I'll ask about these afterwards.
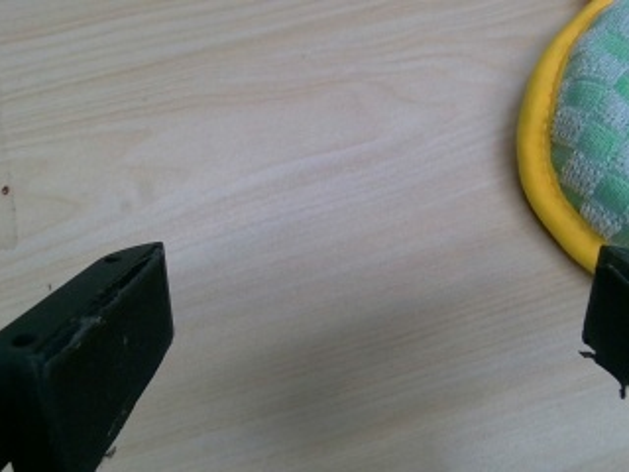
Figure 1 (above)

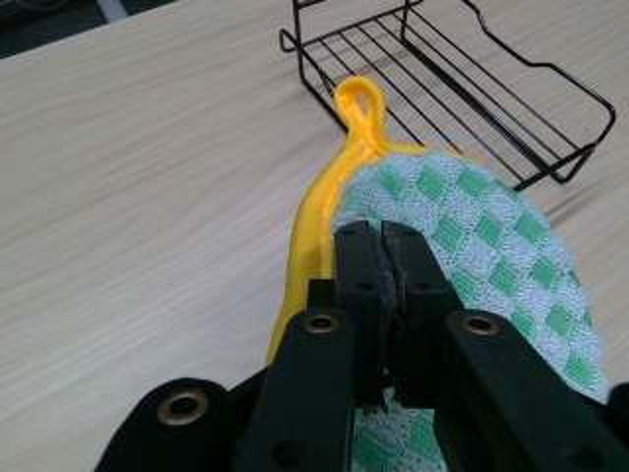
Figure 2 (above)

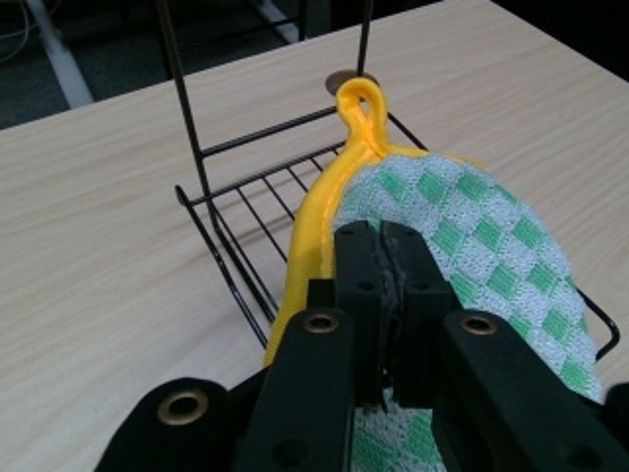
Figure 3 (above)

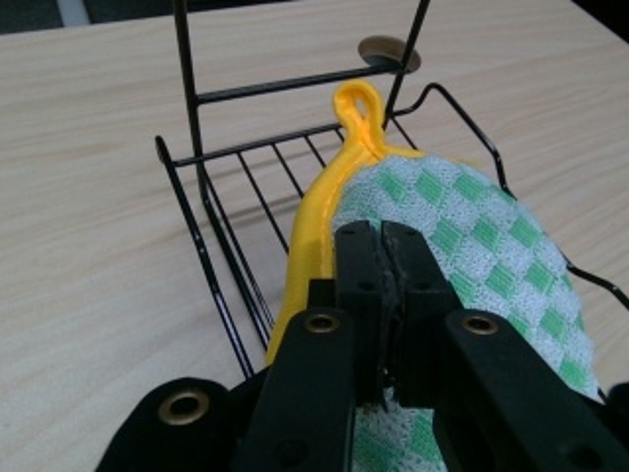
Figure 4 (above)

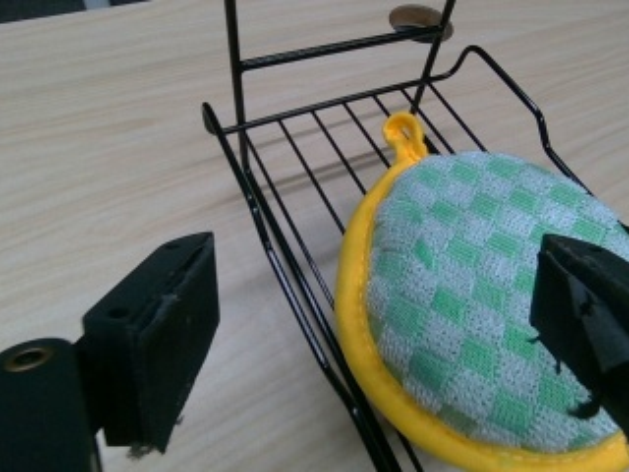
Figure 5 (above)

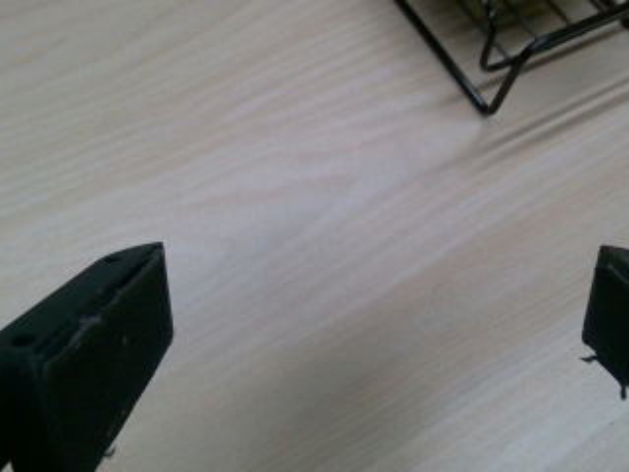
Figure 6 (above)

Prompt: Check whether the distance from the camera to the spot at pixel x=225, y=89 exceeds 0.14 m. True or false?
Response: true

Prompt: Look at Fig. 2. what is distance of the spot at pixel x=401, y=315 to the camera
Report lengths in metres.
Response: ~0.082 m

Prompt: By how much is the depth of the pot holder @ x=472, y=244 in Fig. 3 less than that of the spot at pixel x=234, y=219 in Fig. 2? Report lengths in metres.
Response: 0.154 m

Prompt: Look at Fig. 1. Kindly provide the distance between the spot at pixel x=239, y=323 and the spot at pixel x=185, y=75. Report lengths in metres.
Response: ~0.101 m

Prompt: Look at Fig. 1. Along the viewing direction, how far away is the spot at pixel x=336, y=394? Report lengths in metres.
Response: ~0.134 m

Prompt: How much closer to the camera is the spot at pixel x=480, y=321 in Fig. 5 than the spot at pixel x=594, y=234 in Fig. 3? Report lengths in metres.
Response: 0.167 m

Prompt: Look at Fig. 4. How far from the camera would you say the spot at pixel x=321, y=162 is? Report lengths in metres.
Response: ~0.245 m

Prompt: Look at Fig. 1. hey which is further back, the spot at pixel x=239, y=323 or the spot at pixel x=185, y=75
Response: the spot at pixel x=185, y=75

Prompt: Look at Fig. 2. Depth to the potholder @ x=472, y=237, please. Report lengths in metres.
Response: ~0.136 m

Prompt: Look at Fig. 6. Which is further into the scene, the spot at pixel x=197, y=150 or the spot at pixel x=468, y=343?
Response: the spot at pixel x=197, y=150

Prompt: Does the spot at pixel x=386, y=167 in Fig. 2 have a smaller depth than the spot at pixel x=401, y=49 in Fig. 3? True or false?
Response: true

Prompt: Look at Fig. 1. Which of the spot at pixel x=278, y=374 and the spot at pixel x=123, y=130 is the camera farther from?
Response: the spot at pixel x=123, y=130

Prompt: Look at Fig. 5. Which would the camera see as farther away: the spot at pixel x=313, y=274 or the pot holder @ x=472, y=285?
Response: the spot at pixel x=313, y=274

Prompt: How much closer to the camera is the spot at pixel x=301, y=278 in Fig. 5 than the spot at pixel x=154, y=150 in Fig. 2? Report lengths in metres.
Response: 0.129 m

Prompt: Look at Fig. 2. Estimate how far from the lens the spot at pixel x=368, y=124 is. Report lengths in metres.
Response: ~0.159 m

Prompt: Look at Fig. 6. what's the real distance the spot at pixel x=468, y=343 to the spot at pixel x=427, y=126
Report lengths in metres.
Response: ~0.100 m

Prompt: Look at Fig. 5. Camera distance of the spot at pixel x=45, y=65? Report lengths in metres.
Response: ~0.259 m

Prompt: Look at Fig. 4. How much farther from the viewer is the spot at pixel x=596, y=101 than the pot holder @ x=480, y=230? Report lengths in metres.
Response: ~0.187 m

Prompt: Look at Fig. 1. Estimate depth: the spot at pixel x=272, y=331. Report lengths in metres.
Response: ~0.141 m

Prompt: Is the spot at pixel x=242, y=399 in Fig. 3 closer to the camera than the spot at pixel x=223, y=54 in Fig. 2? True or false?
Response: true

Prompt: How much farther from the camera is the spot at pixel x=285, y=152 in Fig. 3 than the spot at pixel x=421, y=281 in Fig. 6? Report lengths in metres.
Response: 0.159 m

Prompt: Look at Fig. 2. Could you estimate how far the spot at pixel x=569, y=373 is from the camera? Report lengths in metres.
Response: ~0.124 m

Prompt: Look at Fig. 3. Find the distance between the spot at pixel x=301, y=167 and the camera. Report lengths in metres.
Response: ~0.319 m

